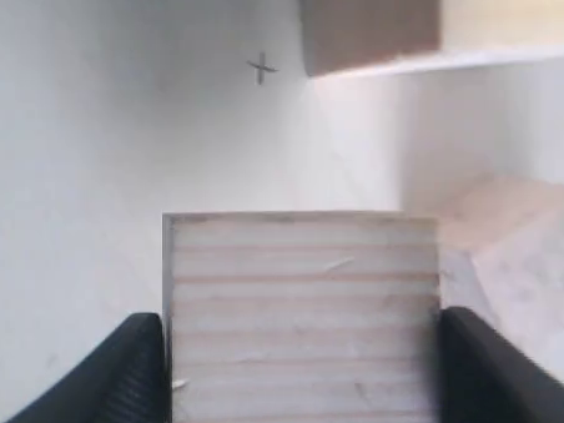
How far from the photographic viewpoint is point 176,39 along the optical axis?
0.18 meters

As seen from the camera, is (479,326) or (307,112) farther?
(307,112)

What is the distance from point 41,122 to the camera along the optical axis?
0.570 feet

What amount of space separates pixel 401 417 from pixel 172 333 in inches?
1.68

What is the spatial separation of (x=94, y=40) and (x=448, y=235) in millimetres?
117

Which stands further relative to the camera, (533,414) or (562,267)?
(562,267)

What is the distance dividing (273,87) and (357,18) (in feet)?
0.17

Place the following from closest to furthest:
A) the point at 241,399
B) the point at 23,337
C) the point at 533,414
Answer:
the point at 533,414, the point at 241,399, the point at 23,337

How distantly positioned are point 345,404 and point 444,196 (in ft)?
0.39

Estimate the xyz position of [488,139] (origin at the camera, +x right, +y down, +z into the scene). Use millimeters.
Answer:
(72, -25, 214)

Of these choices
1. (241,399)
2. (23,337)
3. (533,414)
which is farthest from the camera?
(23,337)

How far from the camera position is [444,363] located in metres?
0.11

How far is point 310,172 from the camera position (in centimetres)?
19.7

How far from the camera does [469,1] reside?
114 millimetres

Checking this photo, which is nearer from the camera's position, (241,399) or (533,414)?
(533,414)

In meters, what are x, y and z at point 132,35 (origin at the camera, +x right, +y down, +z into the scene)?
(-0.043, -0.051, 0.177)

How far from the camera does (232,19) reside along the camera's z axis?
183 mm

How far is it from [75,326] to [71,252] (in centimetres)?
2.2

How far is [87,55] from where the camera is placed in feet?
0.57

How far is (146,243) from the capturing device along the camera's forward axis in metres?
0.19

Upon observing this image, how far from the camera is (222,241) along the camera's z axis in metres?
0.11

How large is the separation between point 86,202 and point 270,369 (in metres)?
0.10

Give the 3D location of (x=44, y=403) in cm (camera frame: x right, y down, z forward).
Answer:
(-3.2, 2.6, 8.7)
